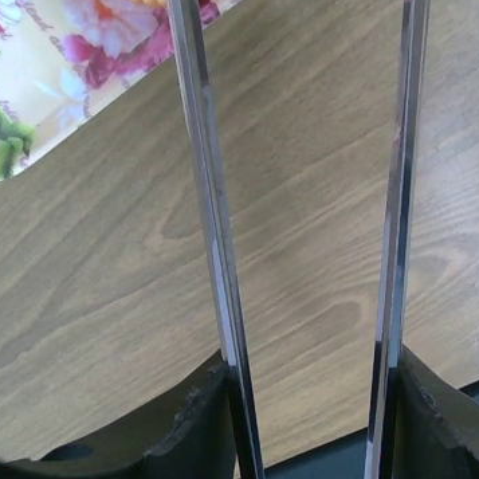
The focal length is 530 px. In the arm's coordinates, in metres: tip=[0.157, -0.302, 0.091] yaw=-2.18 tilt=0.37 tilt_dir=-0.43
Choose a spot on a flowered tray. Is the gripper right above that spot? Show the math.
Flowered tray: at (6, 55)
Where the gripper would land: (327, 236)
Error right in the picture ≈ -0.116 m
Error up in the picture ≈ 0.070 m
Picture right, in the arm's axes = (cos(yaw), sin(yaw)) = (cos(-2.18), sin(-2.18)) = (-0.572, -0.820)
Picture up, in the arm's axes = (-sin(yaw), cos(yaw)) = (0.820, -0.572)
Move = error right × picture right + error up × picture up = -0.116 × (-0.572, -0.820) + 0.070 × (0.820, -0.572) = (0.124, 0.055) m
Goal = tip + move = (0.157, -0.302) + (0.124, 0.055) = (0.281, -0.247) m
Length of the move = √(0.124² + 0.055²) = 0.136 m
Lined up (within 0.02 m)? 0.136 ≥ 0.02, so no
